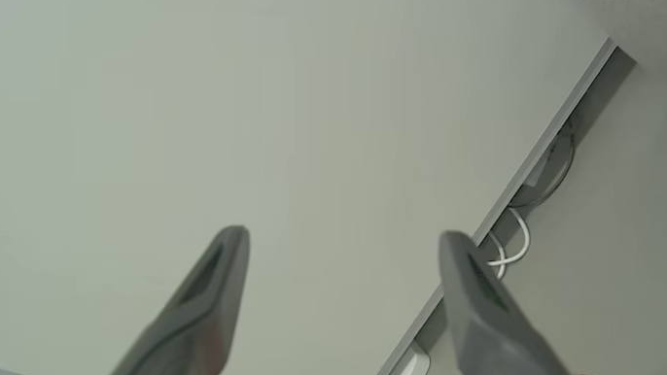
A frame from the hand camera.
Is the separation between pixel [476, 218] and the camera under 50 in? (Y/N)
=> Y
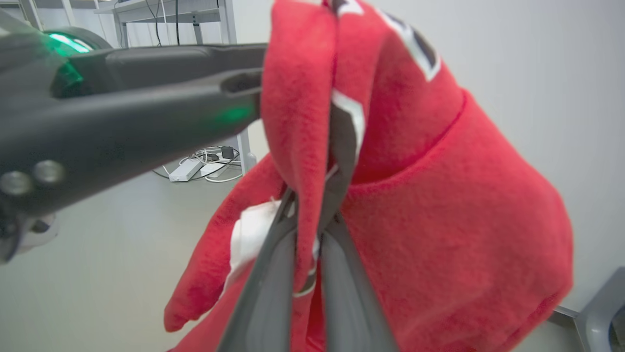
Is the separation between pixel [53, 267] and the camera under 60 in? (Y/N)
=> Y
